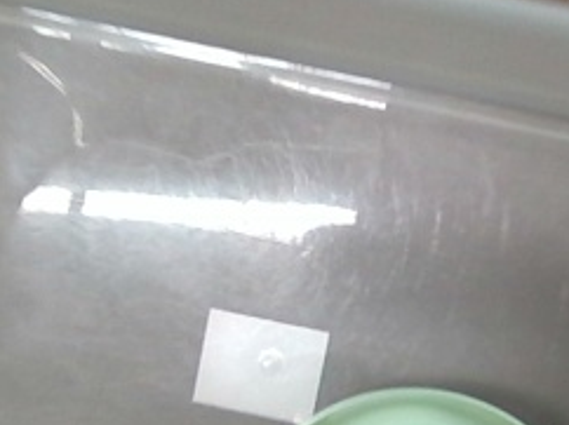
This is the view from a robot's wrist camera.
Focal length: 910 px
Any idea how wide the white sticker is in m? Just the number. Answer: 0.046
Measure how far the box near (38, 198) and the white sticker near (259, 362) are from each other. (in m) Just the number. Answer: 0.103
